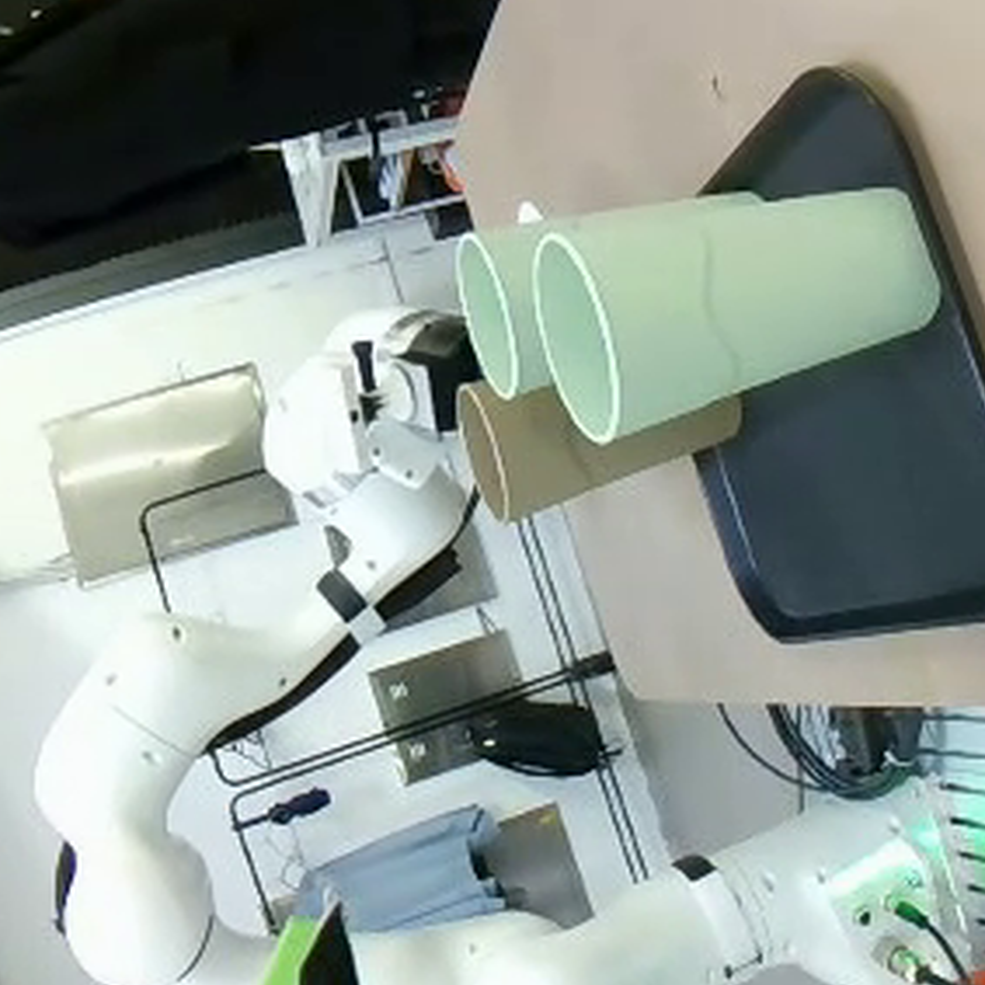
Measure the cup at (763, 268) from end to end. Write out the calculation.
Actual span ≈ 16.9 cm
Opposite edges: (544, 349), (914, 213)
Span in the image = sqrt((914 - 544)^2 + (349 - 213)^2) = 394 px
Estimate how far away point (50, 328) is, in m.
3.91
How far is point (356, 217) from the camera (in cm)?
372.4
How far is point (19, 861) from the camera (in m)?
3.65
